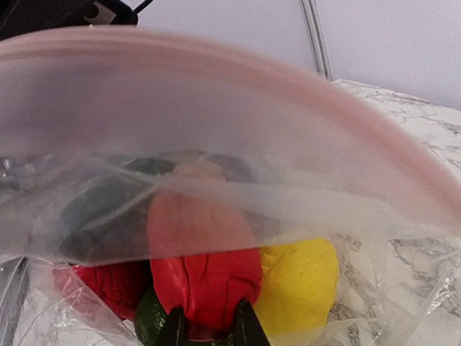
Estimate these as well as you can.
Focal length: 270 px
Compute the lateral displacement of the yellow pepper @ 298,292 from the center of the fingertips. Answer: right: 4.6 centimeters
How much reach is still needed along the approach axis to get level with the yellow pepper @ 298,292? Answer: about 2.2 centimeters
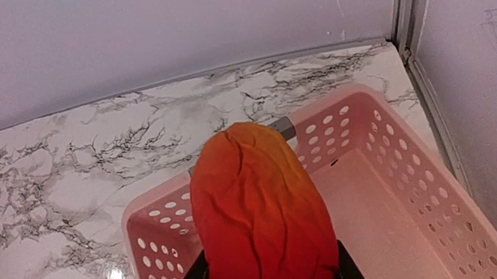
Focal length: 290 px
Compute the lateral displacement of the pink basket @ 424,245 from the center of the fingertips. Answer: right: 13.3 centimeters
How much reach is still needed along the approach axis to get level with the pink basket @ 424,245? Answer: about 6.6 centimeters
